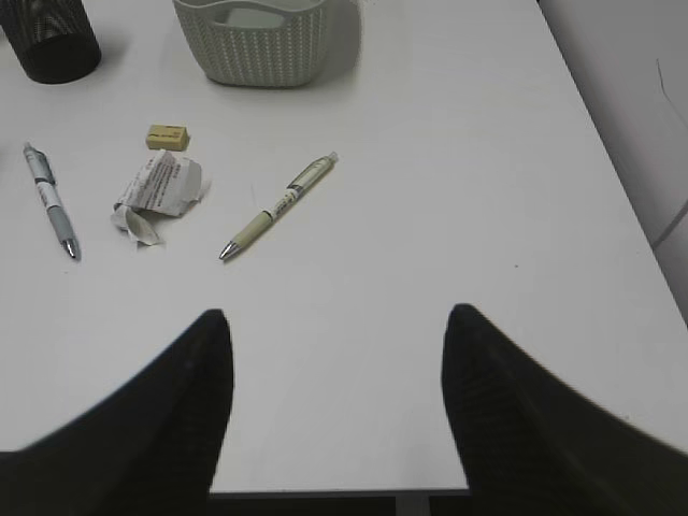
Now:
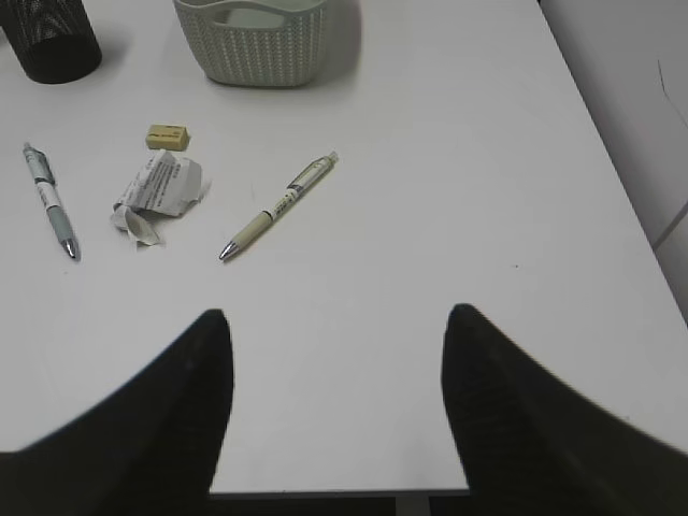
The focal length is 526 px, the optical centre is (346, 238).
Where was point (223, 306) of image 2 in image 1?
[222, 306]
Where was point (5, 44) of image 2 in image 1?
[5, 43]
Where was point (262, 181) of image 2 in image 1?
[262, 181]
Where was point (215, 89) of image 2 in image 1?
[215, 89]
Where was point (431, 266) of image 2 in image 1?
[431, 265]
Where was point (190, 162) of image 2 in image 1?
[190, 162]
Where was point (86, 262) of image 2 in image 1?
[86, 262]
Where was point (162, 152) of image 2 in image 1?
[162, 152]
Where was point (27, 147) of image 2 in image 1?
[27, 147]
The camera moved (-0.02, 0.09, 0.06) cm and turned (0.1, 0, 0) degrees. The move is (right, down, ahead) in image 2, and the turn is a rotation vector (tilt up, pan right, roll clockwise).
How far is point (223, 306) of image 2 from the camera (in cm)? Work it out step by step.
Same point in image 1: (222, 306)
Lens distortion: small
Corrected for the turn = (222, 306) rotated by (-0.1, 0, 0) degrees = (222, 307)
Shift in x = 222 − 223 = -1 px, too small to triangulate
Estimated depth ≈ 38.0 cm
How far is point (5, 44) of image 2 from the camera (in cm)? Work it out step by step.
Same point in image 1: (5, 43)
Lens distortion: small
Corrected for the turn = (5, 43) rotated by (-0.1, 0, 0) degrees = (5, 44)
Shift in x = 5 − 5 = 0 px, too small to triangulate
Estimated depth ≈ 57.0 cm
